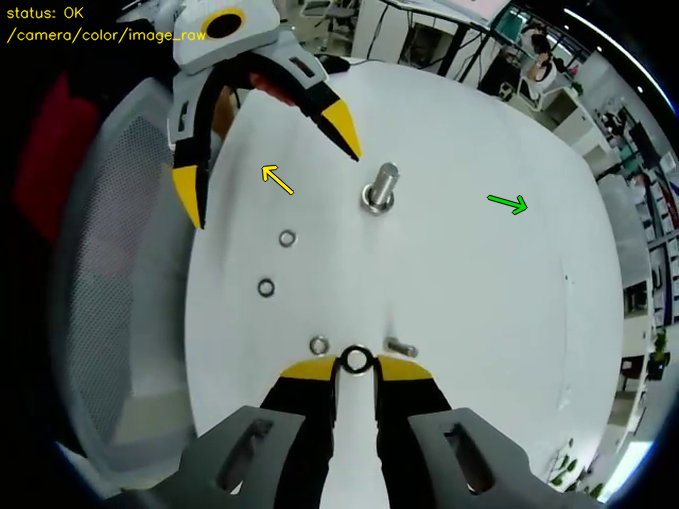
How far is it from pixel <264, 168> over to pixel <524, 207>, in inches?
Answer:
16.0 inches
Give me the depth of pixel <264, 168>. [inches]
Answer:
9.8 inches
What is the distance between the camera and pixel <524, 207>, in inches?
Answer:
11.4 inches
